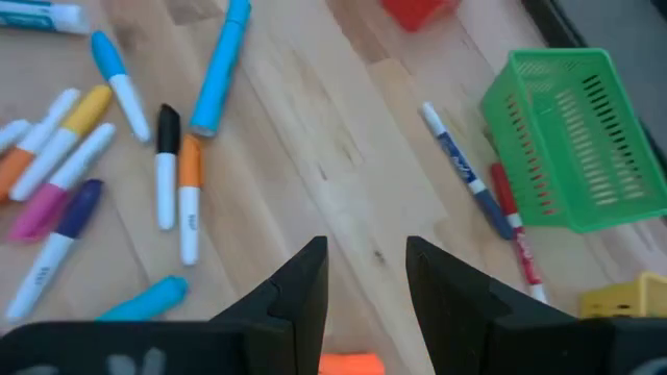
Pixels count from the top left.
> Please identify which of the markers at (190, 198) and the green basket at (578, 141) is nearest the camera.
It's the markers.
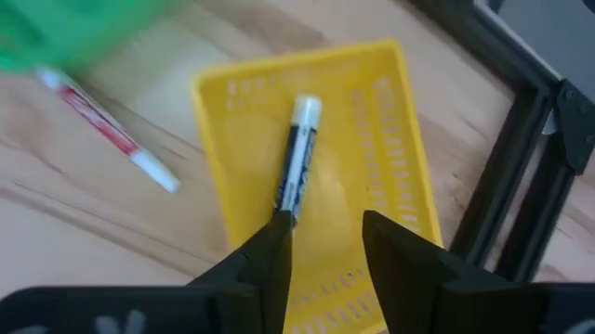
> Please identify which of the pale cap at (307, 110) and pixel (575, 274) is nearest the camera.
It's the pale cap at (307, 110).
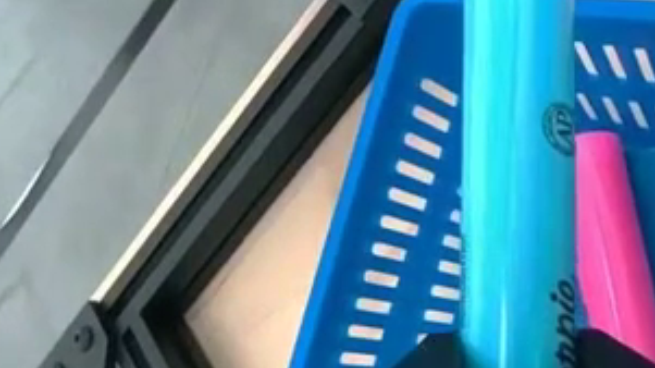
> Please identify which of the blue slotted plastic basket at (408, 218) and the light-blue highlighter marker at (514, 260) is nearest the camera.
It's the light-blue highlighter marker.
